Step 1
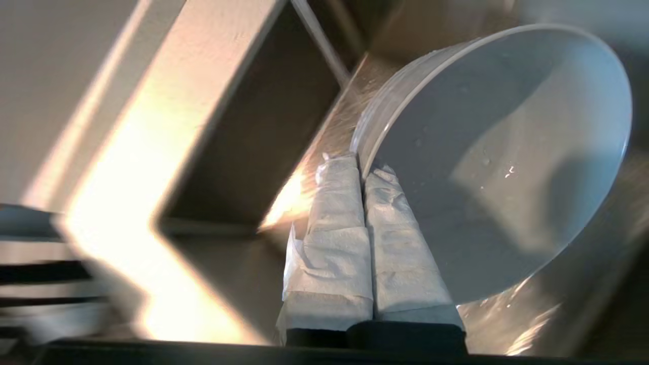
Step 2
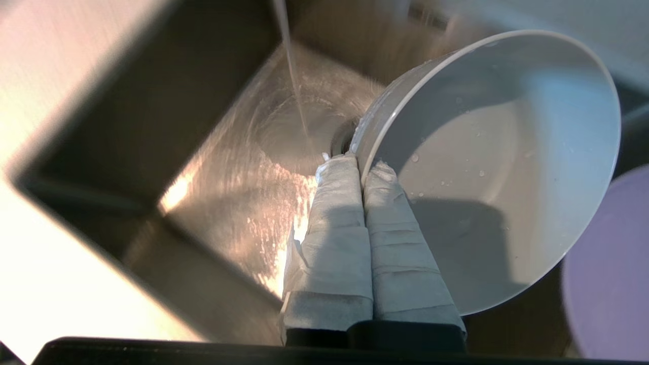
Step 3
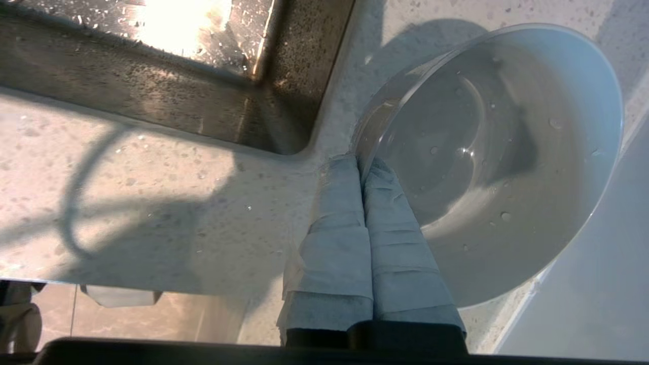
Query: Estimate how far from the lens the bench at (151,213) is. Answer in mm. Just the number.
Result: 187
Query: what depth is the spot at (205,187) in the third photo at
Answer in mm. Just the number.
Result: 191
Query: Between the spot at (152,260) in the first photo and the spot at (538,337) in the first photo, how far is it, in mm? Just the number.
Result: 493
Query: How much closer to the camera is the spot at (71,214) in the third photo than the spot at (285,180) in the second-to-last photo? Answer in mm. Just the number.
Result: 358
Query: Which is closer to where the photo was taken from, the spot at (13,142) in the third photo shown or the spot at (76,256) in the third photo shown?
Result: spot at (13,142) in the third photo shown
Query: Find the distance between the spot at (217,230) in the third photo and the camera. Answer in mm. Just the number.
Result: 203
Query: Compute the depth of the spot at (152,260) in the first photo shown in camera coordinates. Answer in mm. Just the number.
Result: 384
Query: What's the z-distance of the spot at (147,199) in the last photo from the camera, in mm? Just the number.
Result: 184
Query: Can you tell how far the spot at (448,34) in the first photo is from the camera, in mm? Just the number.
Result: 419
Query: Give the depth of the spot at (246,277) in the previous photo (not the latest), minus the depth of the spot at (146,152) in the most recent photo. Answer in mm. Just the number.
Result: 318
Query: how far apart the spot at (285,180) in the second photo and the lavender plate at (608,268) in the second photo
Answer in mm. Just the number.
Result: 408
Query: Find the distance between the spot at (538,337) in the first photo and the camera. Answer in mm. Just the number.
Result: 418
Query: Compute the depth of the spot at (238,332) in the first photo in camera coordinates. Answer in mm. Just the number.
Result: 334
